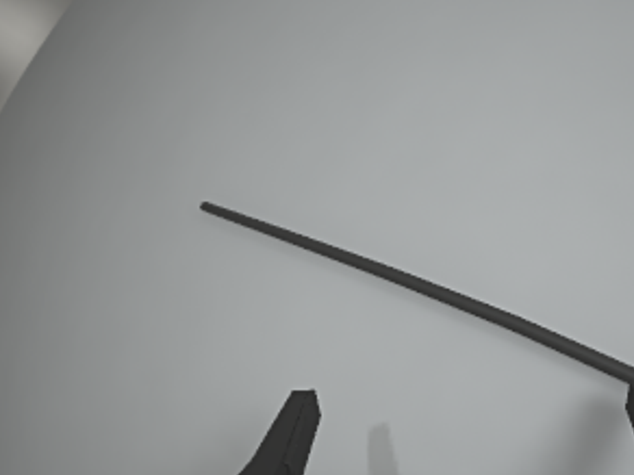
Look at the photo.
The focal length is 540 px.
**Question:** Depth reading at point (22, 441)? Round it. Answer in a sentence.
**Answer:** The camera is 40 centimeters from point (22, 441).

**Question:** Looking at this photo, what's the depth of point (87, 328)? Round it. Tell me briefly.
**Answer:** Close to 37 centimeters.

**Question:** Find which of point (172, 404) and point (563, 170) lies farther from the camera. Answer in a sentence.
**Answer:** It would be point (172, 404).

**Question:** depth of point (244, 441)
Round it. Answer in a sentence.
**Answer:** It's roughly 23 centimeters from the lens.

